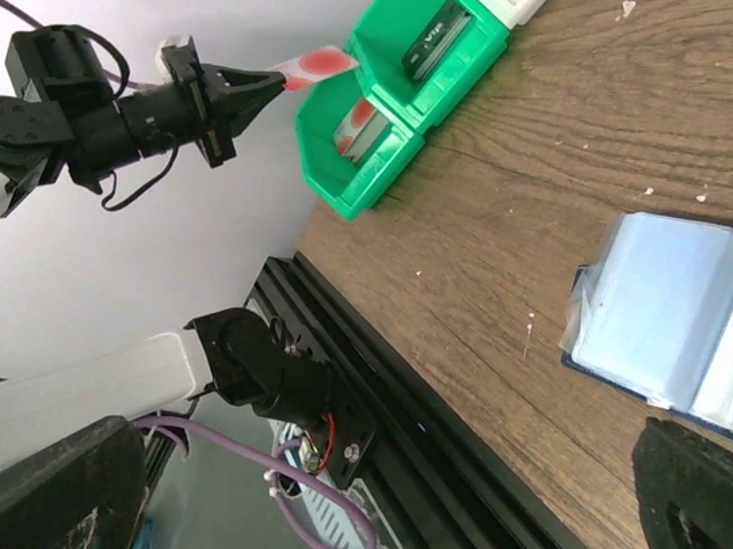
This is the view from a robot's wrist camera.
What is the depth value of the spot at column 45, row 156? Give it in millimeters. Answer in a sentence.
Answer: Looking through the camera, the spot at column 45, row 156 is about 407 millimeters away.
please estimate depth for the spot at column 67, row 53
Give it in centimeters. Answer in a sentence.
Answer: Looking through the camera, the spot at column 67, row 53 is about 44.6 centimeters away.
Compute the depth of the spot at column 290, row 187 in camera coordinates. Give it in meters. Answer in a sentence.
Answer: The spot at column 290, row 187 is at a depth of 0.765 meters.
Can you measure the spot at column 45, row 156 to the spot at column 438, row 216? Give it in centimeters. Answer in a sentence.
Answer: Measured point to point, the spot at column 45, row 156 and the spot at column 438, row 216 are 32.6 centimeters apart.
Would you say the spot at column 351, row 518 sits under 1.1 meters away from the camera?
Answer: Yes
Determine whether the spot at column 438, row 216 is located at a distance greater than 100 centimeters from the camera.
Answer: No
